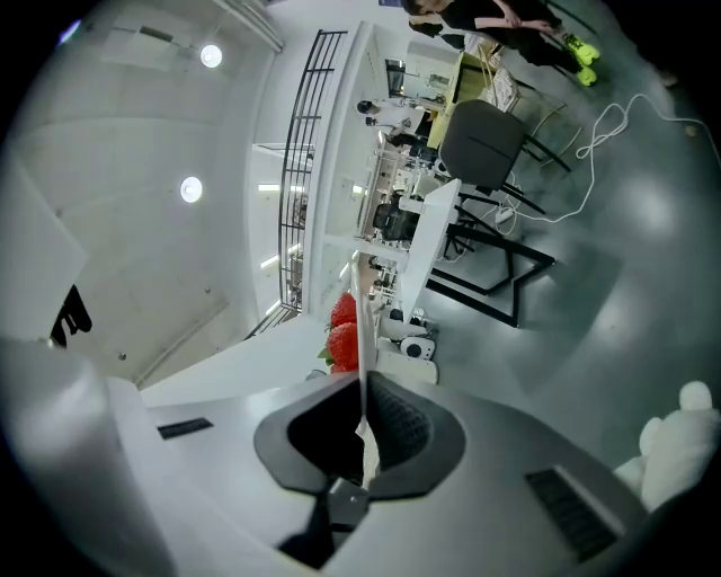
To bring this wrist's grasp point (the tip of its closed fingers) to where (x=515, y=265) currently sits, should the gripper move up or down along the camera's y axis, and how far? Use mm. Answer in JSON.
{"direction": "up", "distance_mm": 232}

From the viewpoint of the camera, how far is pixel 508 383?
774 millimetres

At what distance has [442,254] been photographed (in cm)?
267.0

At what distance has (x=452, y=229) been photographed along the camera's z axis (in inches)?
33.09

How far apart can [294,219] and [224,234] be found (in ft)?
7.430

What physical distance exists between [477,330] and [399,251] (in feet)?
8.914

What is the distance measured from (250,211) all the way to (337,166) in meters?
3.135

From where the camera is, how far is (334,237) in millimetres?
3859

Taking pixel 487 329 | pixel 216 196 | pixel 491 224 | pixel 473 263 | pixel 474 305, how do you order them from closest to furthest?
1. pixel 474 305
2. pixel 487 329
3. pixel 491 224
4. pixel 473 263
5. pixel 216 196

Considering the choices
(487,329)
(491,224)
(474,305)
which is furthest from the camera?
(491,224)

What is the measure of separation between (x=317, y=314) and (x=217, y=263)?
11.442 feet

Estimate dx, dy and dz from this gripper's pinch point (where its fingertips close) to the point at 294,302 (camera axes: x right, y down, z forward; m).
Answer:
(-2.319, 0.389, 5.343)

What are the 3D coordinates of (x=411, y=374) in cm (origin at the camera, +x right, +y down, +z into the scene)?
(50.5, 90.5, 166.2)

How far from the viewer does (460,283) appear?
1246 mm

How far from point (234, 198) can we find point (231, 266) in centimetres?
211.5

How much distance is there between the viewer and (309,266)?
14.113 ft

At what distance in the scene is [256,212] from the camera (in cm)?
517.4

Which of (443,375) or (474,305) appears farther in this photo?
(443,375)

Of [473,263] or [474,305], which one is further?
[473,263]

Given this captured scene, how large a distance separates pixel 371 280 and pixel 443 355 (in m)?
8.140

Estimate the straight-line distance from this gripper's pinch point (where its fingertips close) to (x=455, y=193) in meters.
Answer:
0.710

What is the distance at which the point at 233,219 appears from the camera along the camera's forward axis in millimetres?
4030

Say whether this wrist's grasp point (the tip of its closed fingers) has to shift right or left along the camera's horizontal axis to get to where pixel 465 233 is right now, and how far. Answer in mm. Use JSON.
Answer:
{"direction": "right", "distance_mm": 538}

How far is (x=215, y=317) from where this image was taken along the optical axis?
4.695 meters

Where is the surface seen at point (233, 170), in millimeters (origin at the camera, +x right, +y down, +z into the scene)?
(-3492, -3185, 3343)

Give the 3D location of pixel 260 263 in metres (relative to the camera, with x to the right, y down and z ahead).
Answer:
(-4.202, -1.070, 6.269)

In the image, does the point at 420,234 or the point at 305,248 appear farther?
the point at 305,248
